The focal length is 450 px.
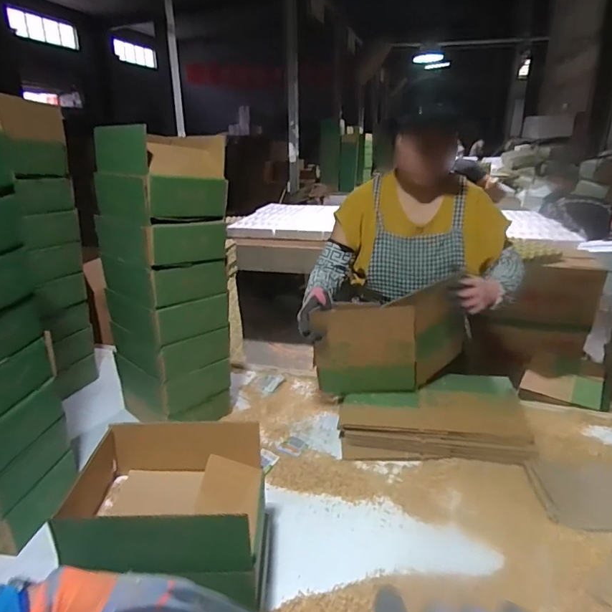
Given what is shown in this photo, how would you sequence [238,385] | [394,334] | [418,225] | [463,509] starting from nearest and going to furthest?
[463,509]
[394,334]
[418,225]
[238,385]

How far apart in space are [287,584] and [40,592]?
0.573 metres

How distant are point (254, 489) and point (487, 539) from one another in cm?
44.5

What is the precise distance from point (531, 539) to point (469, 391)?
1.429 feet

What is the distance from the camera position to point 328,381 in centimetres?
117.5

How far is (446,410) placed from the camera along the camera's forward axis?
1.120 m

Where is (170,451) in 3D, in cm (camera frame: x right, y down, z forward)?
(-22.2, 24.0, 74.3)

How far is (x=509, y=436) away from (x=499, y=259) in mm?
488

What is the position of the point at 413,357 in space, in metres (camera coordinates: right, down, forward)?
(0.266, 0.128, 1.106)

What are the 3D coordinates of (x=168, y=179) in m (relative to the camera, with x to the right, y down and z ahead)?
(-0.283, -0.260, 0.930)

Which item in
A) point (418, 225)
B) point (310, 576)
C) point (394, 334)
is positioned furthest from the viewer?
point (418, 225)

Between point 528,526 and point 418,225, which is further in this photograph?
point 418,225

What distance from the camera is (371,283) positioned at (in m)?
1.274

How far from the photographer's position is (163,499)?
0.687 metres

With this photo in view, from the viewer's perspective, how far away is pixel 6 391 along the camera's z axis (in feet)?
2.640

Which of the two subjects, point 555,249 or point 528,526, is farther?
point 555,249

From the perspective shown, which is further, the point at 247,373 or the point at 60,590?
the point at 247,373

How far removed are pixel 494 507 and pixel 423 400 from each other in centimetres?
32.1

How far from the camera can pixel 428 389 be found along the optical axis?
46.91 inches

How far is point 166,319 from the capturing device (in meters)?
1.024

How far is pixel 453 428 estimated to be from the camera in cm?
107.0

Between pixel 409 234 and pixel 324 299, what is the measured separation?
35.2cm

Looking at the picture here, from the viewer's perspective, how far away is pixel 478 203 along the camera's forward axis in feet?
3.994
